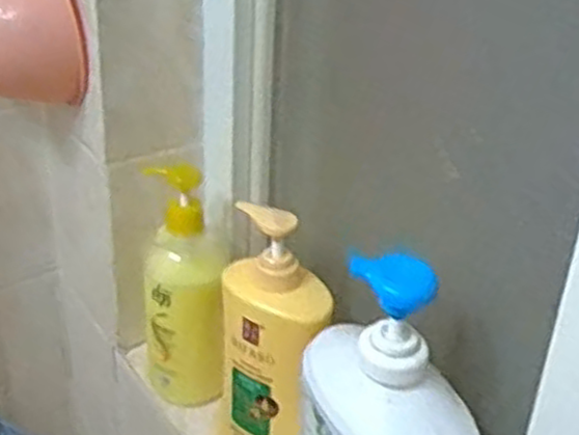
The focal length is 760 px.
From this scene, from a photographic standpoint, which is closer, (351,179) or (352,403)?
(352,403)

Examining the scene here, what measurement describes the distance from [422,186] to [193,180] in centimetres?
21.7

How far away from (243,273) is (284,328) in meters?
0.054

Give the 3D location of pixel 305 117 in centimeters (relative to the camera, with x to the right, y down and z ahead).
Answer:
(1.4, -9.0, 68.6)

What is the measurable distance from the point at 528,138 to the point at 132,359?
471 mm

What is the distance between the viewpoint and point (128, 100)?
0.714 m

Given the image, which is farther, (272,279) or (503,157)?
(503,157)

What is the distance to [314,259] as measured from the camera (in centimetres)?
73.8

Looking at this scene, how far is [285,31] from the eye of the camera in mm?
646

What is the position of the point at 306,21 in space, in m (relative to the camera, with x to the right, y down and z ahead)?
(0.014, -0.168, 0.644)

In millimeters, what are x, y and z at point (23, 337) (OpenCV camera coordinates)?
(-381, 173, 1061)

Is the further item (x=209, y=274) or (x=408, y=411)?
(x=209, y=274)

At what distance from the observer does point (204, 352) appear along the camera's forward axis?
0.765m

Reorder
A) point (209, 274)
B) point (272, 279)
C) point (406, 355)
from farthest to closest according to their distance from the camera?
point (209, 274)
point (272, 279)
point (406, 355)

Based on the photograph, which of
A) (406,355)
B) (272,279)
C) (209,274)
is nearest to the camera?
(406,355)

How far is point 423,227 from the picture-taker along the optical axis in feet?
2.434

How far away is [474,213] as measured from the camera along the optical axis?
0.728m

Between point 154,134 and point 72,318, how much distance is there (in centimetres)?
44.1

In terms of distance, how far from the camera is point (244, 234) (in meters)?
0.762

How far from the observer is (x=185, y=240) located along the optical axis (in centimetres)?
70.3

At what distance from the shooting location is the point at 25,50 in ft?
2.419

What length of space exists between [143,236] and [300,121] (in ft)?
0.695

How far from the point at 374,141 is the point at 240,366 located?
0.241m
